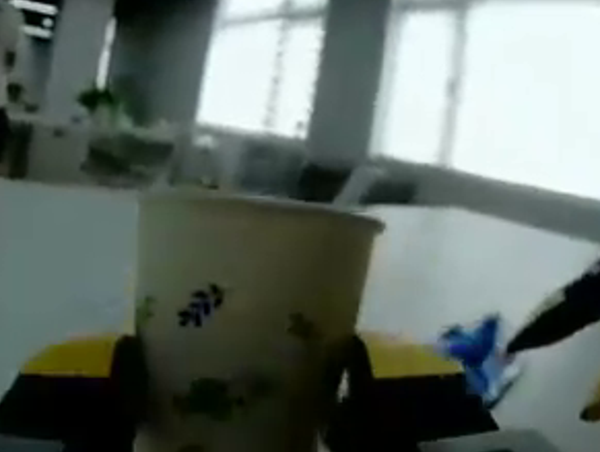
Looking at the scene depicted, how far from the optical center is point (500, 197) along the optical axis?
2320 millimetres

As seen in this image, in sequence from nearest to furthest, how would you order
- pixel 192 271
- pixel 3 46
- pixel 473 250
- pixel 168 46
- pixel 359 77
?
pixel 192 271, pixel 473 250, pixel 3 46, pixel 359 77, pixel 168 46

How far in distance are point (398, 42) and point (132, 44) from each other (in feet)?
12.95

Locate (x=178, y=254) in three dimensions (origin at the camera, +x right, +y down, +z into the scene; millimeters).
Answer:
(-25, 6, 90)

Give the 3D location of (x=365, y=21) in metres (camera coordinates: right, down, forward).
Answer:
(0.520, -1.462, 2.934)

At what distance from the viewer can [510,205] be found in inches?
89.53

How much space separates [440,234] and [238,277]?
3.904 ft

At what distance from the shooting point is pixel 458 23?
8.020ft

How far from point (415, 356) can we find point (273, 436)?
1.53 inches

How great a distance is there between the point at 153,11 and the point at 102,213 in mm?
5441

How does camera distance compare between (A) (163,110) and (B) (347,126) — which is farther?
(A) (163,110)

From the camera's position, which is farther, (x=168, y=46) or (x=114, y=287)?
(x=168, y=46)

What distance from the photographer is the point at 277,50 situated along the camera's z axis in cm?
362.3

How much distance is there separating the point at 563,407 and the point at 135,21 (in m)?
5.99

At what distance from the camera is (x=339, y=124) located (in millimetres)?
3131

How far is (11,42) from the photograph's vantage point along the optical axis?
1.87 meters

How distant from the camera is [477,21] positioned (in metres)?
2.36

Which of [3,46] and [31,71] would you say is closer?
[3,46]

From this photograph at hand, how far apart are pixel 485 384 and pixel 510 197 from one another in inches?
86.32

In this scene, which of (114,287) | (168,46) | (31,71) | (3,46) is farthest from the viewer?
(168,46)

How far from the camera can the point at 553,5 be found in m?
1.99

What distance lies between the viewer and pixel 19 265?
1.316ft

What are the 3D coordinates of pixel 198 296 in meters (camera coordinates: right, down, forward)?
(-0.020, 0.015, 0.088)
